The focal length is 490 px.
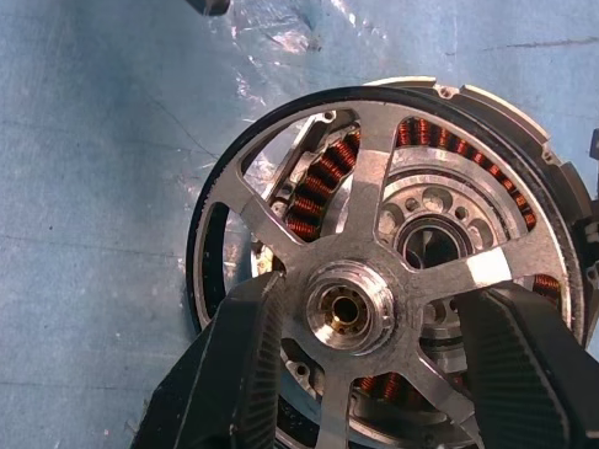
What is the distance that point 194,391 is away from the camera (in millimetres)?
64

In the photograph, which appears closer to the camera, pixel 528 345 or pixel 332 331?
pixel 528 345

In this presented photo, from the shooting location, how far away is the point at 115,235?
0.454 feet

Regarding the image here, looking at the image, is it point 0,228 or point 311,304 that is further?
point 0,228

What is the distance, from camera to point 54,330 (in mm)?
129

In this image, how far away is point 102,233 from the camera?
0.452 ft

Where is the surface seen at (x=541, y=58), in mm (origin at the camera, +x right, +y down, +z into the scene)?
(92, -63, 182)

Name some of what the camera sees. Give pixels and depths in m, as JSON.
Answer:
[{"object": "spoked rotor", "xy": [385, 308], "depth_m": 0.090}]

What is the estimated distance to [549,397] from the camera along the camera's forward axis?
0.061 m

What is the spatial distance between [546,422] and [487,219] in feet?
0.164

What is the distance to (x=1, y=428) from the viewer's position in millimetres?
122

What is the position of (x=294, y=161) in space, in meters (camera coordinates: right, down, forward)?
(-0.001, -0.014, 0.112)

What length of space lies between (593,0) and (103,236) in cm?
20.7

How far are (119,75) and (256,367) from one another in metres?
0.116

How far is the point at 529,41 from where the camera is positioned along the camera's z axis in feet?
0.601

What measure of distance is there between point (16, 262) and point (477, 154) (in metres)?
0.120

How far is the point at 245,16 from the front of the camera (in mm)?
166

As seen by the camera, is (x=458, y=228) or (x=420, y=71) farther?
(x=420, y=71)
